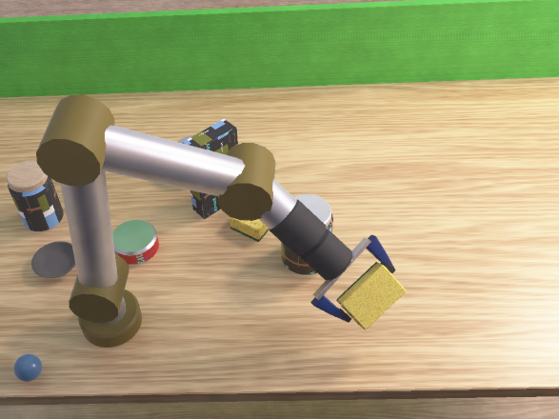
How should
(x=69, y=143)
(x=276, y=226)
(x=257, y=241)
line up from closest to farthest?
(x=69, y=143) < (x=276, y=226) < (x=257, y=241)

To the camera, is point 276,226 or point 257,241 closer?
point 276,226

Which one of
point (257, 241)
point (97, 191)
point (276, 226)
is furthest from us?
point (257, 241)

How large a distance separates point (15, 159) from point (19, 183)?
9.89 inches

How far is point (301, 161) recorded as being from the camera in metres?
1.360

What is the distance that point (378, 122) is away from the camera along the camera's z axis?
1440mm

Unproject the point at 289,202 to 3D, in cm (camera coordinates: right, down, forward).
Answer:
(1.5, -1.0, 94.3)

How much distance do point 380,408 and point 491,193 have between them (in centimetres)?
78.2

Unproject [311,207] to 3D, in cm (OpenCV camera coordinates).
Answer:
(5.3, -0.4, 110.2)

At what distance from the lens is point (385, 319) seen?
1.094m

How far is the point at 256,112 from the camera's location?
1.471 metres

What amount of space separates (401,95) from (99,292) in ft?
2.778

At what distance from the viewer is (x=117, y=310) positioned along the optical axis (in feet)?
3.261

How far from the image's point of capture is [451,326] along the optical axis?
108.5cm

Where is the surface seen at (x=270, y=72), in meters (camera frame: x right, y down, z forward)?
(-0.020, -0.309, 1.504)

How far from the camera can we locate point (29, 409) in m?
1.809

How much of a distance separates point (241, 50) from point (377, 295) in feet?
2.326

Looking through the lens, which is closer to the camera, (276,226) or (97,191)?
(97,191)

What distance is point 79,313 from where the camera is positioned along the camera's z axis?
3.298ft

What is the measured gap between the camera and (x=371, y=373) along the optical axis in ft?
3.367

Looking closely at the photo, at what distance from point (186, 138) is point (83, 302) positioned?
0.470 meters

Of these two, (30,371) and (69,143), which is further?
(30,371)

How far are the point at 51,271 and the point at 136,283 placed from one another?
0.518 feet
